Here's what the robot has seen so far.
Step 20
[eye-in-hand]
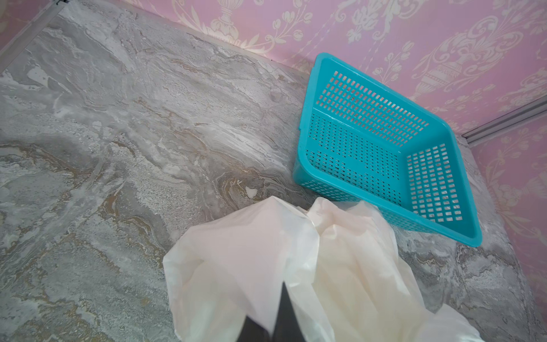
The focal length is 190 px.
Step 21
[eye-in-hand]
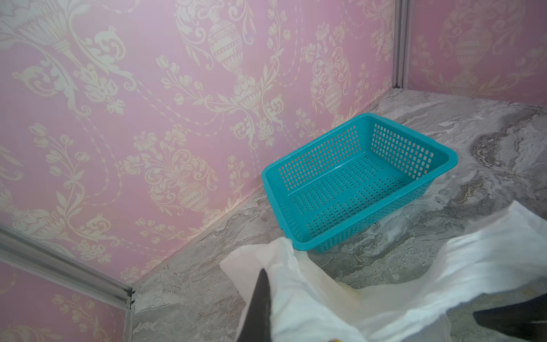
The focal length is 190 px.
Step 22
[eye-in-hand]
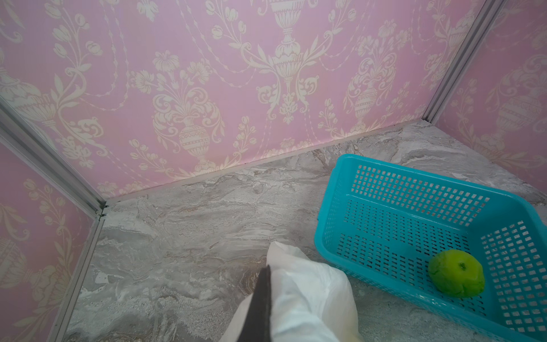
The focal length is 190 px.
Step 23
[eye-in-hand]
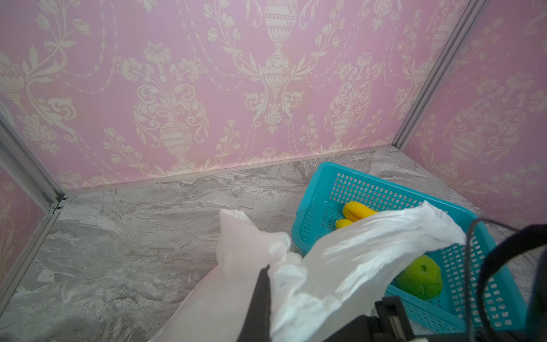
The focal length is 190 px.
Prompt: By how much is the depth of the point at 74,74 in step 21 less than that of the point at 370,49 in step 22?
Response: 17.7 centimeters

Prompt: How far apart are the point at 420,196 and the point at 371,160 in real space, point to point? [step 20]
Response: roughly 12.8 centimeters

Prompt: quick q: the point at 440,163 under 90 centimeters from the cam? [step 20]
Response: yes

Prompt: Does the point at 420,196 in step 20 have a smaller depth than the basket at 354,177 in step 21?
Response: yes

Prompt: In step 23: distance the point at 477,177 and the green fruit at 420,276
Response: roughly 53.0 centimeters

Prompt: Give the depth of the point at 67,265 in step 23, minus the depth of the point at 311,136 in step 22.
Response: -31.1 centimeters

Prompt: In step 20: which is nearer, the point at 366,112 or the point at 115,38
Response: the point at 115,38

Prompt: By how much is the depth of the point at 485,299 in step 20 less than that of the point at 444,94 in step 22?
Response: 29.6 centimeters

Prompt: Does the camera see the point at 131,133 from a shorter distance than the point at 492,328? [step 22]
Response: no

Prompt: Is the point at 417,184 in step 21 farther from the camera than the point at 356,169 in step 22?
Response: no

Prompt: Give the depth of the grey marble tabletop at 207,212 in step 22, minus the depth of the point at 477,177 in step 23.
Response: -13.4 centimeters

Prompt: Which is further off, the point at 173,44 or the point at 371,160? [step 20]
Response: the point at 371,160

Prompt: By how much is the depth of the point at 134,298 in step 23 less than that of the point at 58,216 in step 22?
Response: 12.2 centimeters

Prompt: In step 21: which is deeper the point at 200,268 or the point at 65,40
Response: the point at 200,268

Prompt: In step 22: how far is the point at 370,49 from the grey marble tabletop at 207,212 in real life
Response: roughly 62.2 centimeters

